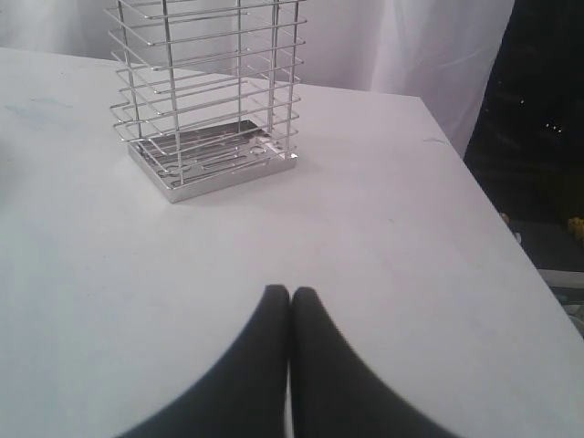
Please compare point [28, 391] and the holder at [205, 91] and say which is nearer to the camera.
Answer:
Pretty sure it's point [28, 391].
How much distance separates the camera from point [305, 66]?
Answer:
Looks like 81 cm.
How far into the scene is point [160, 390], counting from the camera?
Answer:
28 cm or so.
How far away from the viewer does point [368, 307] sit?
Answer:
I'd estimate 35 cm.
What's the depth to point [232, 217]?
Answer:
Approximately 44 cm.
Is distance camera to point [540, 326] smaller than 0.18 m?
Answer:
no
